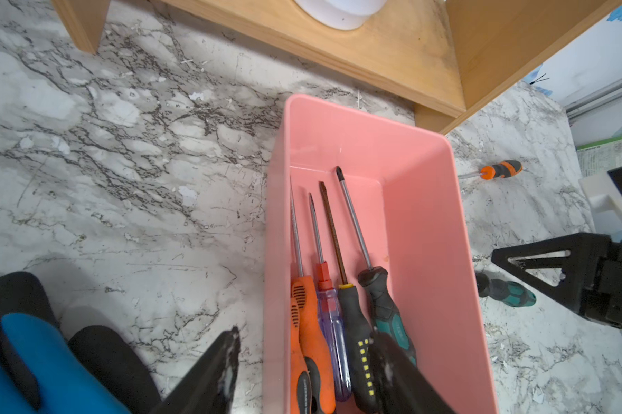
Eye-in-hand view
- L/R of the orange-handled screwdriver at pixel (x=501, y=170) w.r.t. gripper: right
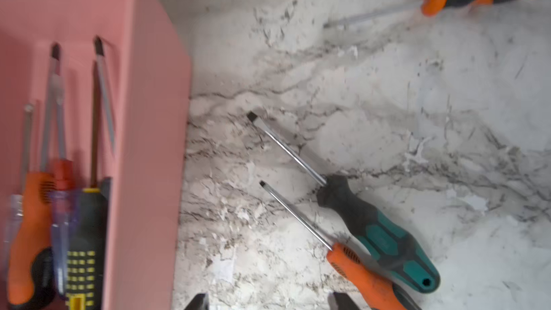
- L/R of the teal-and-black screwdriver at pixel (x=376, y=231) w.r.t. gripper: right
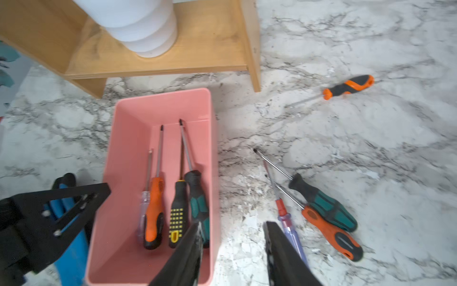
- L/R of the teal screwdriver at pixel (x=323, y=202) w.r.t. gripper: right
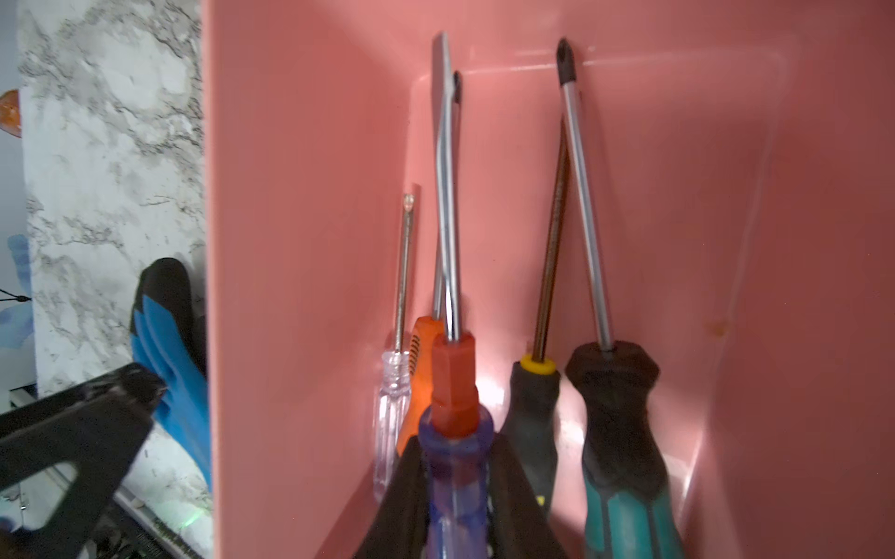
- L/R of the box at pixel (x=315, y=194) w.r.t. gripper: left
